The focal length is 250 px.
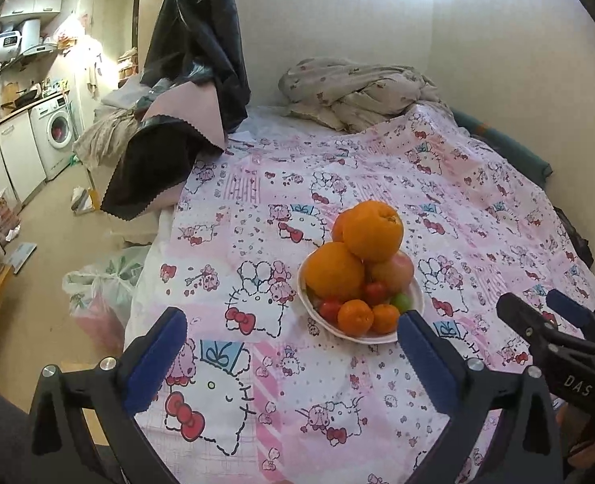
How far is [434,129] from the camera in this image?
2.453ft

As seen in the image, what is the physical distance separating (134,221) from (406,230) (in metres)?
0.953

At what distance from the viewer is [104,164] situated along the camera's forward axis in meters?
0.605

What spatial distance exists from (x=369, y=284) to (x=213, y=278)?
8.87 inches

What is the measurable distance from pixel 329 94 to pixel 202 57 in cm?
59.2

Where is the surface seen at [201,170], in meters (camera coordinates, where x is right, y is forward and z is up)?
(-0.228, 0.547, 0.170)

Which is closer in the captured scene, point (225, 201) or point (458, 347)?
point (458, 347)

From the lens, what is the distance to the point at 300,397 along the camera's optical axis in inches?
9.37

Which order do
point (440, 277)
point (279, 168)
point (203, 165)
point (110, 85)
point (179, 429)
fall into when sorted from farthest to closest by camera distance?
point (110, 85), point (279, 168), point (203, 165), point (440, 277), point (179, 429)

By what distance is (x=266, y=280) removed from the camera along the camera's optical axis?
0.368 m

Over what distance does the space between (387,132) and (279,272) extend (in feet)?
2.550

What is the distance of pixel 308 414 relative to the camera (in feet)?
0.727

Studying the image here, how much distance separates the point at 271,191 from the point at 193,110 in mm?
276

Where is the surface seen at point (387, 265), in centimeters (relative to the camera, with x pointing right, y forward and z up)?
(12.5, 33.1, -3.2)

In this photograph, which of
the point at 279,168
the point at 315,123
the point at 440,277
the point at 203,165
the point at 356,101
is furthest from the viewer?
the point at 315,123

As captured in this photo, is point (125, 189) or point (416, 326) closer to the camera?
point (416, 326)

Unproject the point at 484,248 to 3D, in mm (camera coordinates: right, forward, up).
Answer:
(445, 468, -18)

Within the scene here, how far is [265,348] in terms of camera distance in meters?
0.277

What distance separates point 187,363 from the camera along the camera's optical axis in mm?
241

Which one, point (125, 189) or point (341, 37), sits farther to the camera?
point (341, 37)

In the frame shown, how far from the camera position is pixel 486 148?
713 mm

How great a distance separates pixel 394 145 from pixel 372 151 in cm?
9.3

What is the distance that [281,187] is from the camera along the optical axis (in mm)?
577
